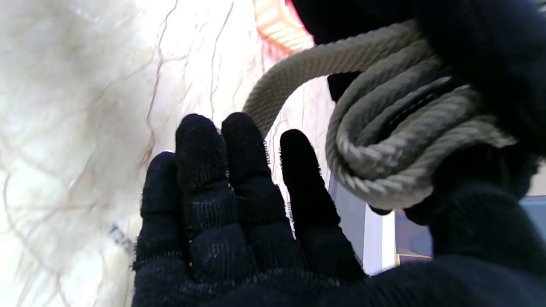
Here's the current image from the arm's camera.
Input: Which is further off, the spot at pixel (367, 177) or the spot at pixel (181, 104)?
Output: The spot at pixel (181, 104).
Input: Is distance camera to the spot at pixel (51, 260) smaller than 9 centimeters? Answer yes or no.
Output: No.
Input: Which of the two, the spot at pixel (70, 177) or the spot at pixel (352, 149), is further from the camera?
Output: The spot at pixel (70, 177).
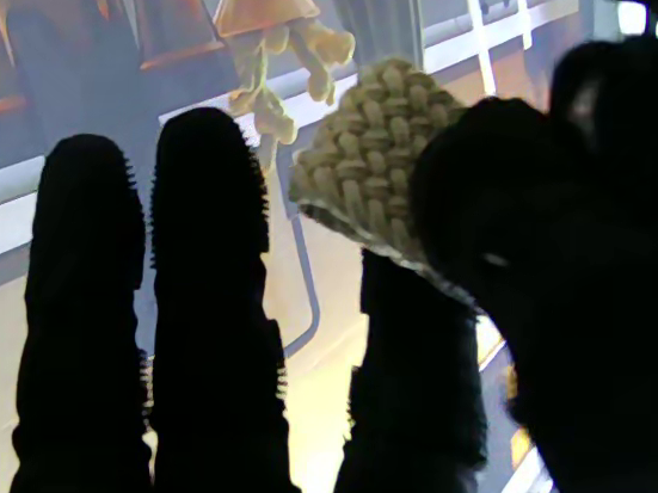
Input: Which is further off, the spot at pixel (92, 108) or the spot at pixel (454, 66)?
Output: The spot at pixel (454, 66).
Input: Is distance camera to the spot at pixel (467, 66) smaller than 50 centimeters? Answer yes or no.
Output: No.
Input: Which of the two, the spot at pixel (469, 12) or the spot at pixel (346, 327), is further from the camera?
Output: The spot at pixel (469, 12).
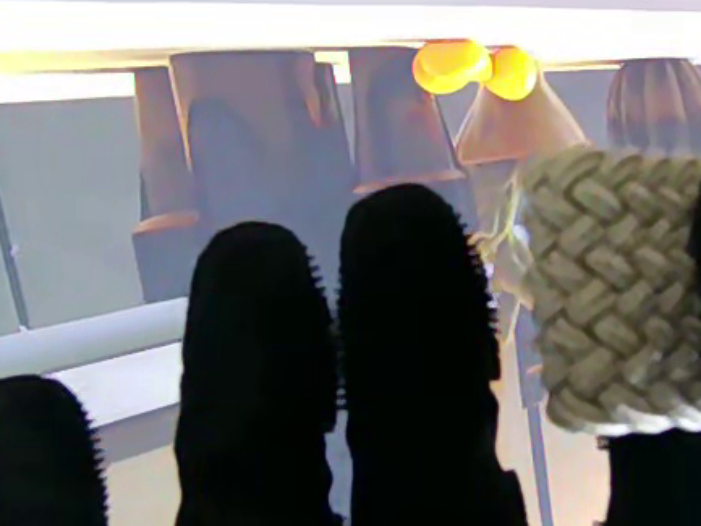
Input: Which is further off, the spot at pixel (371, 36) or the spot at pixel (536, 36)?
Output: The spot at pixel (536, 36).
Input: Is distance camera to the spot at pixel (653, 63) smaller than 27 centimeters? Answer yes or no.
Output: No.
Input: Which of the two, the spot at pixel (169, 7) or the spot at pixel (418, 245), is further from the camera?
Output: The spot at pixel (169, 7).
